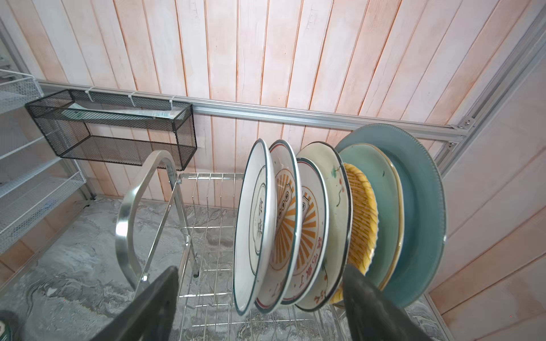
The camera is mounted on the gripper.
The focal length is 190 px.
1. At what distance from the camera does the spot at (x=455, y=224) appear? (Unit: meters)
0.544 meters
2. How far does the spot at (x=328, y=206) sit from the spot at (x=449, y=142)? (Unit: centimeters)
59.4 centimeters
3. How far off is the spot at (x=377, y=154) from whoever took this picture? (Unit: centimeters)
22.4 centimeters
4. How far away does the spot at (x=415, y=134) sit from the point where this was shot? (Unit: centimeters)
53.6 centimeters
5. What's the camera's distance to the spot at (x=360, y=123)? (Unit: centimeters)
52.8 centimeters
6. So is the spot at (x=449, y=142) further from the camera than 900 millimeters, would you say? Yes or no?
no
